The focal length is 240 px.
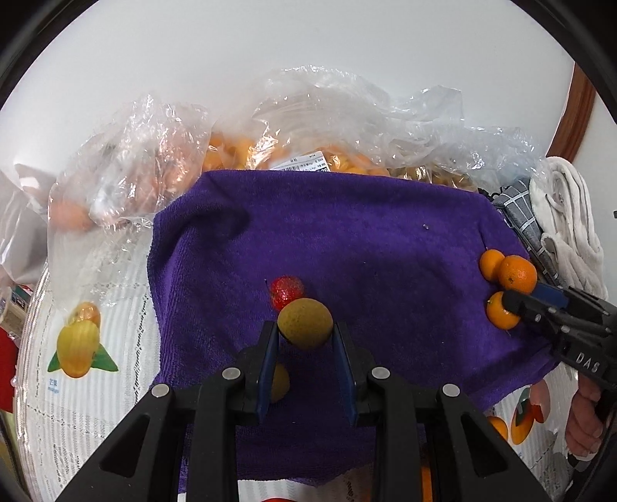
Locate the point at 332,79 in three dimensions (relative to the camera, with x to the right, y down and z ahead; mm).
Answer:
(30, -201, 194)

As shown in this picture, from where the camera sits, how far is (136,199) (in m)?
0.168

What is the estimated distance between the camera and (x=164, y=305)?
0.378 ft

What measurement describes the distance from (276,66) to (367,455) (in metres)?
0.349

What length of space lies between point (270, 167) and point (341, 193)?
7.1 cm

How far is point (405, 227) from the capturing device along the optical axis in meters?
0.218

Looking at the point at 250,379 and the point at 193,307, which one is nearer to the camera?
the point at 250,379

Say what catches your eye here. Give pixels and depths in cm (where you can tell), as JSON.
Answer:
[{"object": "red fruit", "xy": [285, 294], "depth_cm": 13.9}, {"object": "tablecloth", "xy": [96, 404]}, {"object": "round brown fruit", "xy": [304, 324], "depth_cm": 11.0}, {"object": "yellowish fruit", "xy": [280, 382], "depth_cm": 10.7}]

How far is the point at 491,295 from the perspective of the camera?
0.176 meters

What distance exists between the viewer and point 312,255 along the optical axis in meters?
0.183

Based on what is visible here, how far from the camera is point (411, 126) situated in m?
0.222

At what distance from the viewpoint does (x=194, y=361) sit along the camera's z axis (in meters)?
0.102

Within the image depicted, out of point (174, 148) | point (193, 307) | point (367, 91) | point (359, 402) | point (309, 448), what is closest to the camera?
point (359, 402)

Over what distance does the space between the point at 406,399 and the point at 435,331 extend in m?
0.110

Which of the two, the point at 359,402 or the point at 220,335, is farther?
the point at 220,335

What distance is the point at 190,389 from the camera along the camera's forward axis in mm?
69

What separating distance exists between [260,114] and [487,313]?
279mm

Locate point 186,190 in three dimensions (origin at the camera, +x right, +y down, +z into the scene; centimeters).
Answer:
(-10.3, -6.7, 17.9)
